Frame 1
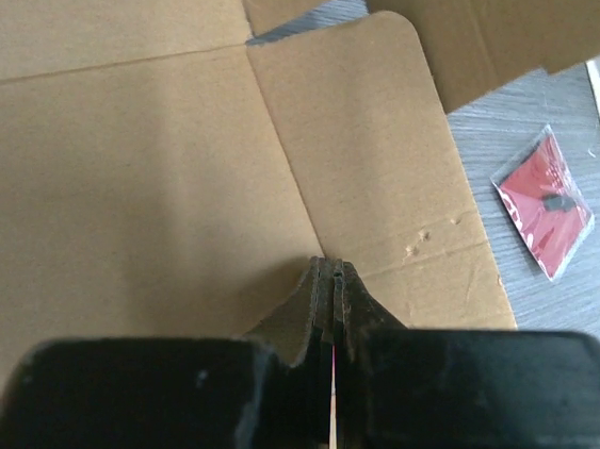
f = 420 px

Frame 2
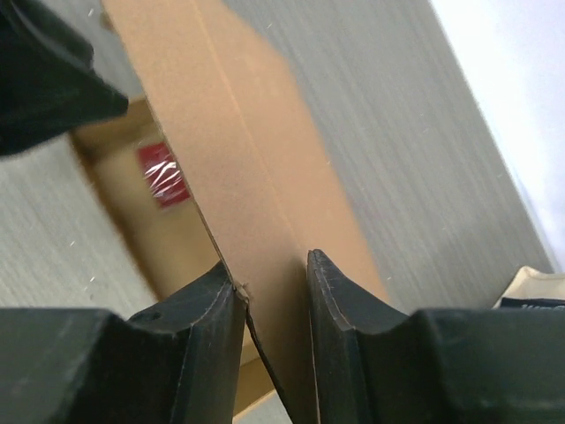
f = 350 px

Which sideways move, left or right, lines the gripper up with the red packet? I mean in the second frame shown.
Left

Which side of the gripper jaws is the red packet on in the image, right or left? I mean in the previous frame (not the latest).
Right

